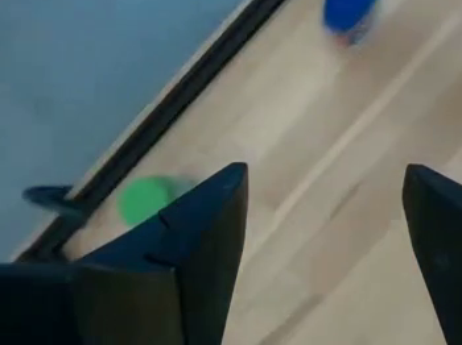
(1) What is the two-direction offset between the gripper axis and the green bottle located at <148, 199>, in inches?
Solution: 5.1 inches to the left, 5.4 inches down
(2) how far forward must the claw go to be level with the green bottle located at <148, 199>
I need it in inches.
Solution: ~8.4 inches
